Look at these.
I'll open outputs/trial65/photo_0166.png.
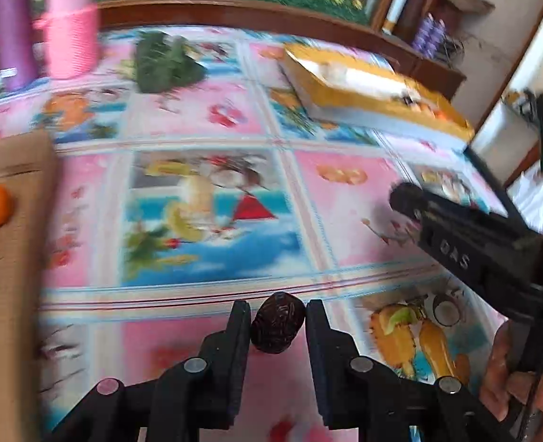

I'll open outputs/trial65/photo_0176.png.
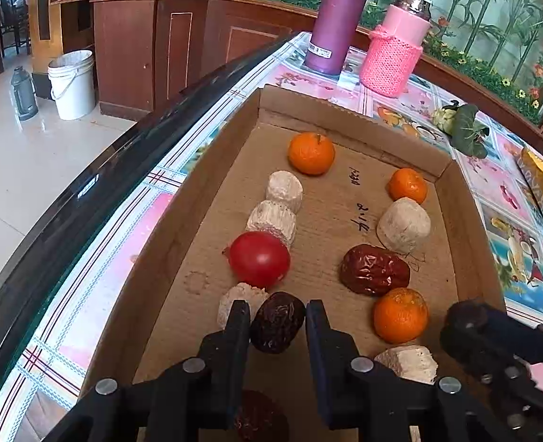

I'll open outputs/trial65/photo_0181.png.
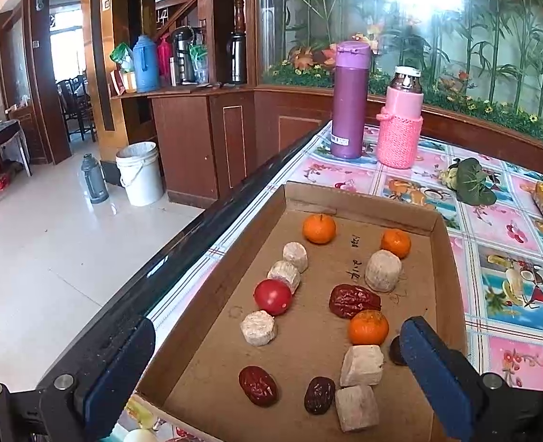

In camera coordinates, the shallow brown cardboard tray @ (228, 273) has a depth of twenty-six centimetres.
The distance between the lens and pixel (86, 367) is six centimetres.
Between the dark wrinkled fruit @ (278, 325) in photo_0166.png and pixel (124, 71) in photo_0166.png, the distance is thirty-five centimetres.
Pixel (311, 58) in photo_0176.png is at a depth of forty-one centimetres.
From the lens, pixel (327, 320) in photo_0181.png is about twenty-three centimetres away.
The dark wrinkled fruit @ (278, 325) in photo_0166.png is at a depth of eleven centimetres.
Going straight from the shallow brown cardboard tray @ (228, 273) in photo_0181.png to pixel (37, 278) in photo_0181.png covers one hundred seventy centimetres.
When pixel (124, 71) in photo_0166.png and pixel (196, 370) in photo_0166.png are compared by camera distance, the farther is pixel (124, 71) in photo_0166.png.
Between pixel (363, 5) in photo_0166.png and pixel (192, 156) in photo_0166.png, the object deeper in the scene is pixel (363, 5) in photo_0166.png.
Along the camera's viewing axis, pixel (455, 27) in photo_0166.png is one hundred thirteen centimetres out.
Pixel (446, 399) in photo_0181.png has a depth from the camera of six centimetres.
